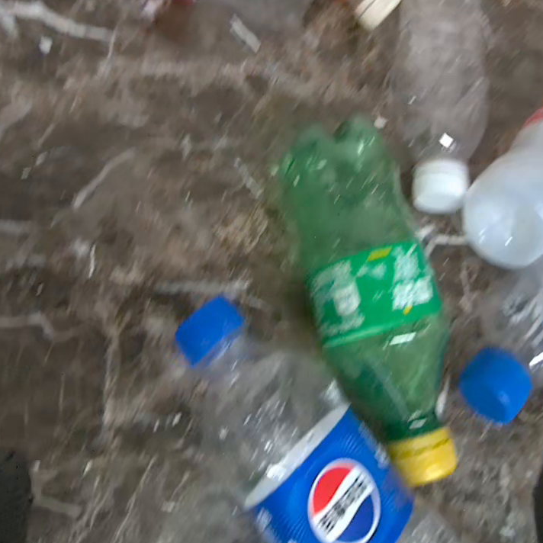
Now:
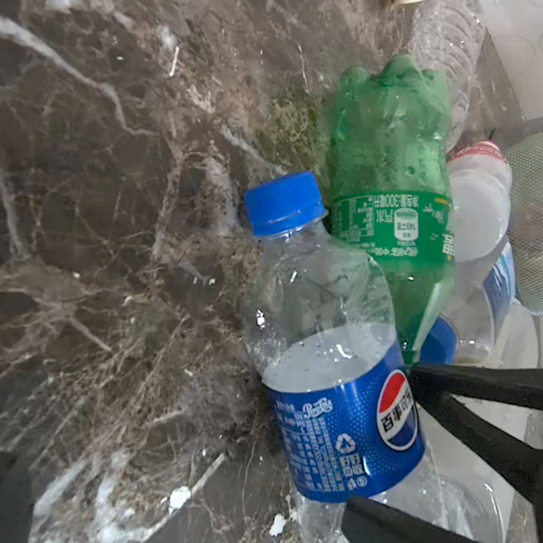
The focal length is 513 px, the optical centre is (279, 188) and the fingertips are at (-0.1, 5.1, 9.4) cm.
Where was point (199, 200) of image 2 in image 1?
[144, 357]
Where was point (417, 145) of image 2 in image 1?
[346, 204]
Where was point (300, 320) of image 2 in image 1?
[237, 438]
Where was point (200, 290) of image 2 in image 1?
[164, 432]
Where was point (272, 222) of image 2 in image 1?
[204, 351]
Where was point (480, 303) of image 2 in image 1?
out of view
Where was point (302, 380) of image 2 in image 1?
[249, 494]
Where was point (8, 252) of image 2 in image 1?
out of view
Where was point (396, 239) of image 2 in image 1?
[340, 315]
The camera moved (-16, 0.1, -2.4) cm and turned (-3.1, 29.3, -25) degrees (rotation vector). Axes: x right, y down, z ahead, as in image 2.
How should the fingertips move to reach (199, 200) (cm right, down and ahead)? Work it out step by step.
Match in image 1: (144, 357)
Lens distortion: small
Corrected for the turn = (144, 357) rotated by (3.1, -29.3, 25) degrees = (-290, 215)
Parallax in x = -290 − 199 = -489 px
Pixels from centre = -290 − 279 = -569 px
Depth = (focal length × move right − pixels from centre × move ahead) / parallax = (513 × (-16) − (-569) × (-2.4)) / (-489) = (-8208 − 1365.6) / (-489) = -9573.6 / (-489) = 19.6 cm
Right of the camera = (x − centre x) × depth / focal length = (199 − 279) × 19.6 / 513 = -3.1 cm
Down from the camera = (y − centre y) × depth / focal length = (200 − 188) × 19.6 / 513 = 0.5 cm
Offset = (right, down, depth) − fingertips = (-3.1, 0.5, 19.6) − (-0.1, 5.1, 9.4) = (-3.0, -4.6, 10.2) cm
Would the fingertips close on that exact spot? no
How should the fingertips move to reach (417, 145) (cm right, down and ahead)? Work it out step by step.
Match in image 1: (346, 204)
Lens distortion: small
Corrected for the turn = (346, 204) rotated by (3.1, -29.3, 25) degrees = (74, 145)
Parallax in x = 74 − 417 = -343 px
Pixels from centre = 74 − 279 = -205 px
Depth = (focal length × move right − pixels from centre × move ahead) / parallax = (513 × (-16) − (-205) × (-2.4)) / (-343) = (-8208 − 492) / (-343) = -8700 / (-343) = 25.4 cm
Right of the camera = (x − centre x) × depth / focal length = (417 − 279) × 25.4 / 513 = 6.8 cm
Down from the camera = (y − centre y) × depth / focal length = (145 − 188) × 25.4 / 513 = -2.1 cm
Offset = (right, down, depth) − fingertips = (6.8, -2.1, 25.4) − (-0.1, 5.1, 9.4) = (6.9, -7.2, 16.0) cm
Would the fingertips close on that exact spot? no
